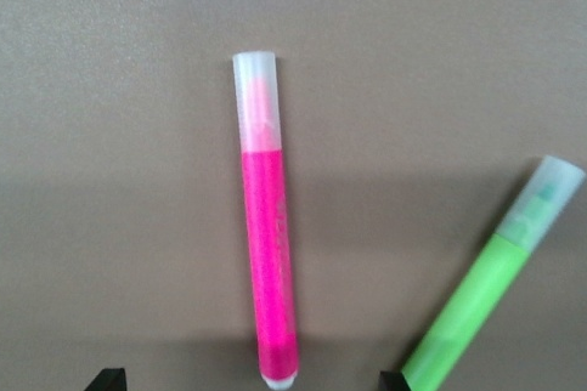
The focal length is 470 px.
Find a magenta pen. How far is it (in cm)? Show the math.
Pixel: (269, 221)
Edge pixels: (253, 51), (280, 390)
Apparent size = sqrt((280 - 253)**2 + (390 - 51)**2) = 340 px
Physical size ~ 13.1 cm
Depth = focal length * physical size / apparent size = 470 * 13.1 / 340 = 18.1 cm
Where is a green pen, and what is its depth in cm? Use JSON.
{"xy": [481, 299], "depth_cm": 18.1}
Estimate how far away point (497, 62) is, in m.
0.173
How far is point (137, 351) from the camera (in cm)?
20.1
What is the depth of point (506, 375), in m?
0.198
